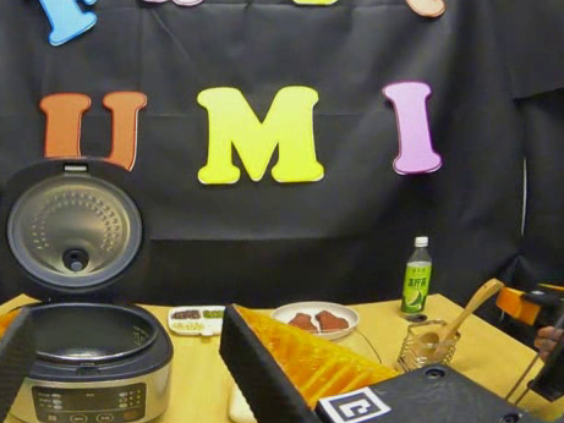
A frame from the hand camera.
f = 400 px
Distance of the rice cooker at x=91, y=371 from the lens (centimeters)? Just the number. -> 34.4
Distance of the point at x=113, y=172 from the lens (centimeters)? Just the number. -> 48.5
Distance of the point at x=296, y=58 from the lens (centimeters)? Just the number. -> 107.2
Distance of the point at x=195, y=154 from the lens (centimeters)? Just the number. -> 104.2
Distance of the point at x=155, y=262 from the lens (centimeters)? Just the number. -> 103.6
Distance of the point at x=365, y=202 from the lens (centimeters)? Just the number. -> 110.8
